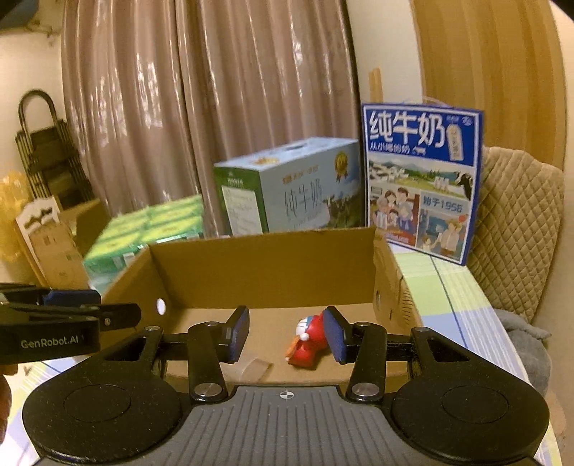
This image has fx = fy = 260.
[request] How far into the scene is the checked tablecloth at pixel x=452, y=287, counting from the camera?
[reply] 38.7 cm
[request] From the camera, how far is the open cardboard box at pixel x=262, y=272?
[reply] 37.3 cm
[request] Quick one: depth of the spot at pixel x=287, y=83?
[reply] 113.7 cm
